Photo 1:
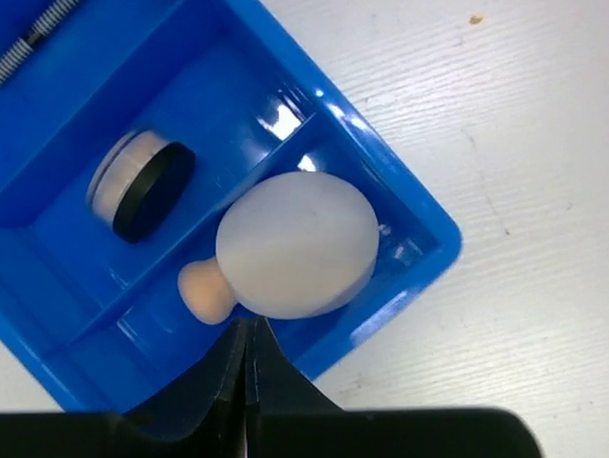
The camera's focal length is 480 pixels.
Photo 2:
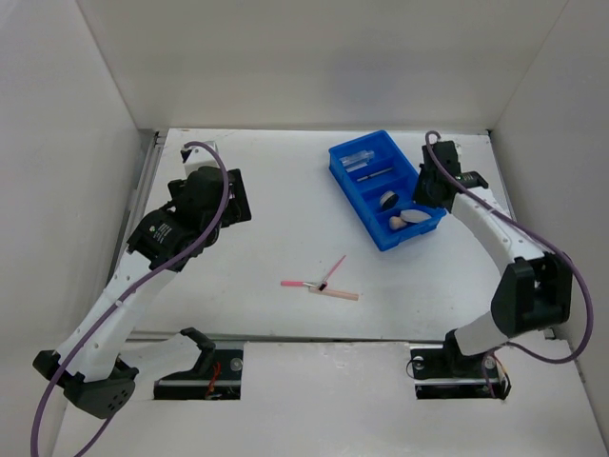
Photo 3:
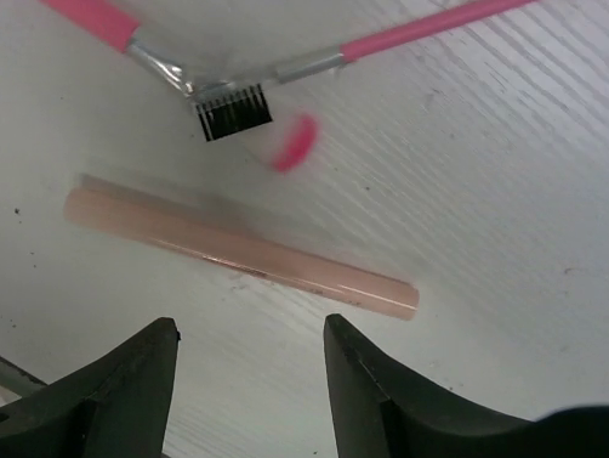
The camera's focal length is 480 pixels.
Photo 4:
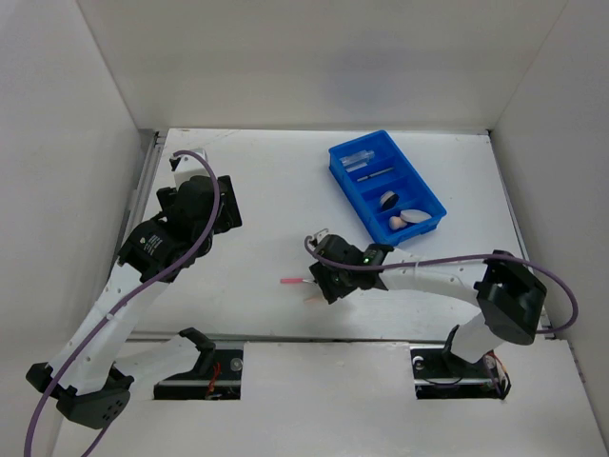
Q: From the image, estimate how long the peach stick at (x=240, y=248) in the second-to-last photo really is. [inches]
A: 5.3
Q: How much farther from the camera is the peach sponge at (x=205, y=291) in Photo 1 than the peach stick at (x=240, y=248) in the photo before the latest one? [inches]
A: 3.7
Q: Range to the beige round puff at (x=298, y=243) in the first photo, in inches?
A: 9.2
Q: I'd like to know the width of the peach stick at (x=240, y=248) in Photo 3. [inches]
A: 0.6
